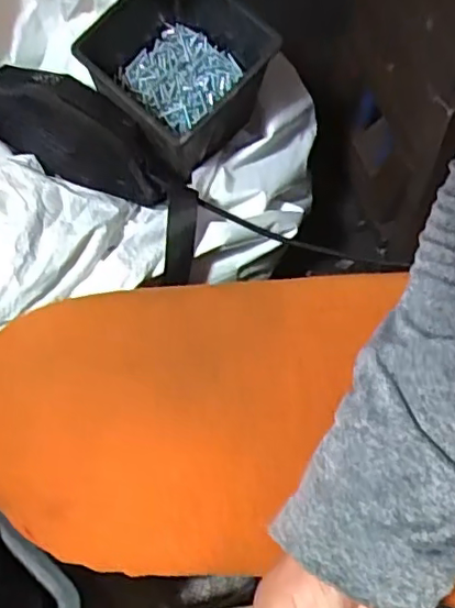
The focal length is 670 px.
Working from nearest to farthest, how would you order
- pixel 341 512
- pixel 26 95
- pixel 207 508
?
pixel 341 512 → pixel 207 508 → pixel 26 95

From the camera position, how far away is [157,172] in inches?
23.80

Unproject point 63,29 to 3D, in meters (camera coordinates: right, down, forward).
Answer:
(-0.171, -0.285, 0.697)

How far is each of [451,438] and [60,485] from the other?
0.192 meters

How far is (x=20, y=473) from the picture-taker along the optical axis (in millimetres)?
338

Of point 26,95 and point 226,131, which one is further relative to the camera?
point 226,131

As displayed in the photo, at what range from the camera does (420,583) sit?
30.2 centimetres

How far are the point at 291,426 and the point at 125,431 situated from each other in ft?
0.282

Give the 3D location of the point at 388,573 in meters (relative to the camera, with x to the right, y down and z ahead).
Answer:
(0.072, 0.121, 0.300)

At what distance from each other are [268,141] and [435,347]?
0.371m

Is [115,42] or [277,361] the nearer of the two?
[277,361]

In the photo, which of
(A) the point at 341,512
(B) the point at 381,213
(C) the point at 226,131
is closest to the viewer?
(A) the point at 341,512

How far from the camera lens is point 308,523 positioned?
1.025 ft

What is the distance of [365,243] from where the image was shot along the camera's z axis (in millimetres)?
891

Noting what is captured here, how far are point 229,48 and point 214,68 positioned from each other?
21 millimetres

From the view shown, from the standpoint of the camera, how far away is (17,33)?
667mm

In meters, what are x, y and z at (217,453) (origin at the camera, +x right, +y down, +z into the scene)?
(-0.006, 0.077, 0.343)

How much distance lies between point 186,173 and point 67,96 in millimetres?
129

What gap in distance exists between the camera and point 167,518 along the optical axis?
34.1 centimetres

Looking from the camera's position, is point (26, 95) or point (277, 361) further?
point (26, 95)

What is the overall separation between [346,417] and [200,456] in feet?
0.251

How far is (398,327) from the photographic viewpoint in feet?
1.139

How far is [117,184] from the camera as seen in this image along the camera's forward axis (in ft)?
1.918
